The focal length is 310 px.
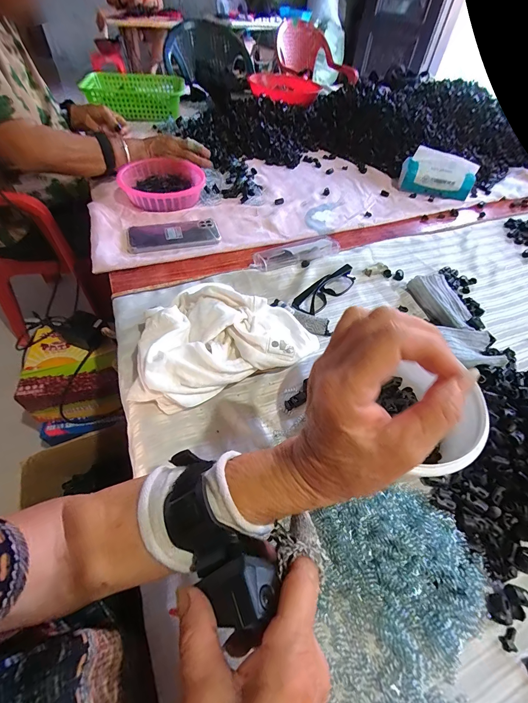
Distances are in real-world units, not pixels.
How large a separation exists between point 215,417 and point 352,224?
1.727 ft

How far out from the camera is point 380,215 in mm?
702

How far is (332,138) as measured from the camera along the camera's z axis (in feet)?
3.312

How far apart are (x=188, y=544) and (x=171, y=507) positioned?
2.7 centimetres

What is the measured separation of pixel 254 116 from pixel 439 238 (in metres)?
0.784

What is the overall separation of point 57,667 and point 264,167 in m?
1.031

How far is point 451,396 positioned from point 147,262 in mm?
538

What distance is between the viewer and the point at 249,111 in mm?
1032

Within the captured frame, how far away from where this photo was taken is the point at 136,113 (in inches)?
58.79

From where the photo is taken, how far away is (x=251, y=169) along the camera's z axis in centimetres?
86.3

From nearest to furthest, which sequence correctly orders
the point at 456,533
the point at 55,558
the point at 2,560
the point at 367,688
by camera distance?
the point at 2,560 → the point at 55,558 → the point at 367,688 → the point at 456,533

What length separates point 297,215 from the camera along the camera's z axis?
688mm

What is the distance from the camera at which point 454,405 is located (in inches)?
6.12

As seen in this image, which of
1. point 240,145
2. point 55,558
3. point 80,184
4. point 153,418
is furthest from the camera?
point 240,145

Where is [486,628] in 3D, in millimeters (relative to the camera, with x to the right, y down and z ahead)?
(183, 228, 252)

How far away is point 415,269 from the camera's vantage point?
1.871 ft

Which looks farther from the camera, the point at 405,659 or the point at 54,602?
the point at 405,659

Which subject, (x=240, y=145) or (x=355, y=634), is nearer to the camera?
(x=355, y=634)

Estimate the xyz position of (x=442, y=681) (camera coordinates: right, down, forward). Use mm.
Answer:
(135, 249, 231)

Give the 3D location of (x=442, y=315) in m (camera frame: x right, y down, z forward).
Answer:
(0.269, -0.054, 0.462)

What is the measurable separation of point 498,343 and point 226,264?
458 mm

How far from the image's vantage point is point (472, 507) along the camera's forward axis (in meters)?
0.296

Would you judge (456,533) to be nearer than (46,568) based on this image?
No
